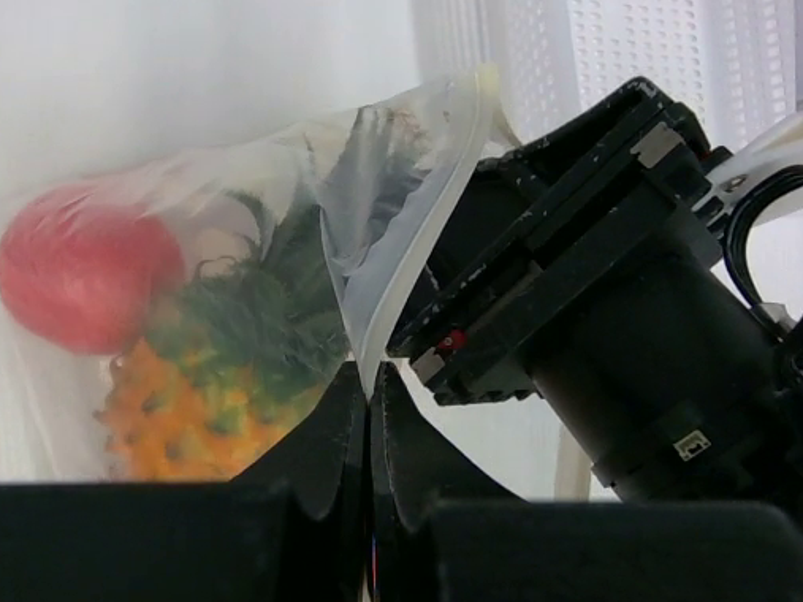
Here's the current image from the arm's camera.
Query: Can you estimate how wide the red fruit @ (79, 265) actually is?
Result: About 8.7 centimeters.
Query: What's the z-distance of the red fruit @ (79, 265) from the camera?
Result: About 32.4 centimeters.
